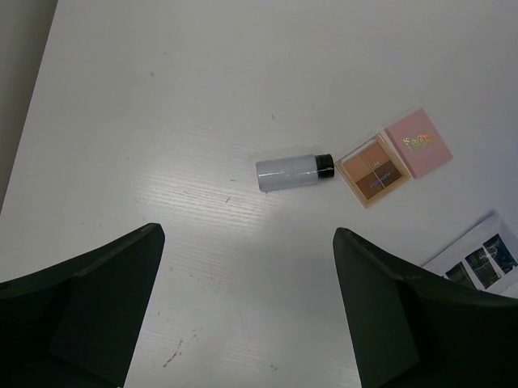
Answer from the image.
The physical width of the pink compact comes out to 5.6 cm.
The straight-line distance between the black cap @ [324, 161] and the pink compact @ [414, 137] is 12.1 cm.
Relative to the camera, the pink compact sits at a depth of 39.0 cm.
